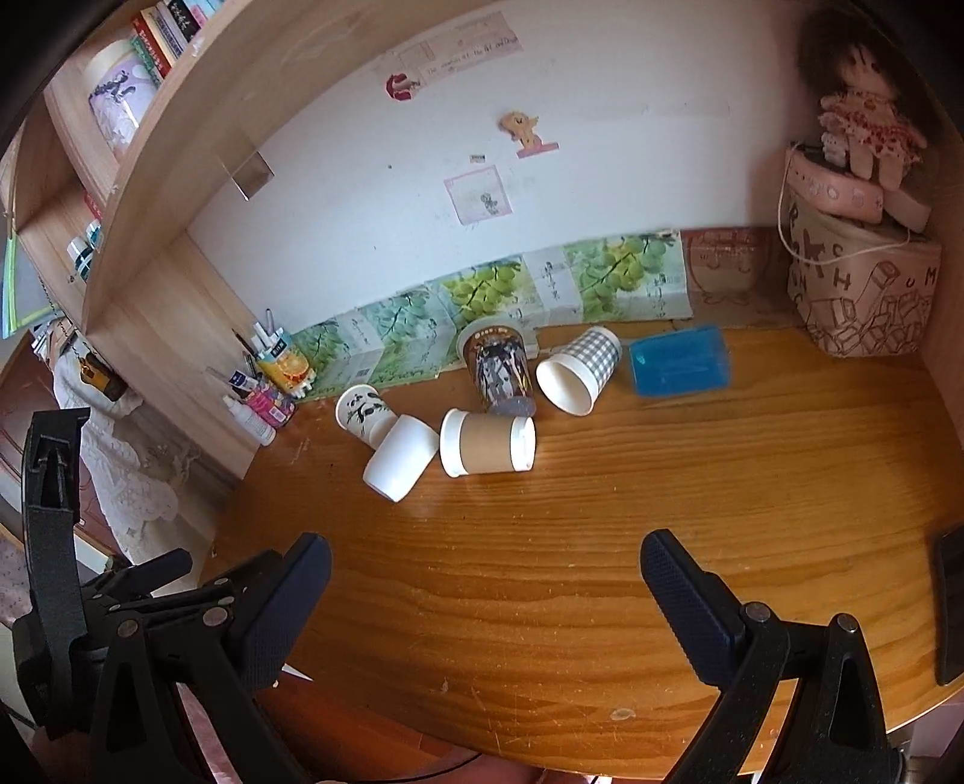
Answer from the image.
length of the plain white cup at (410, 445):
0.093 m
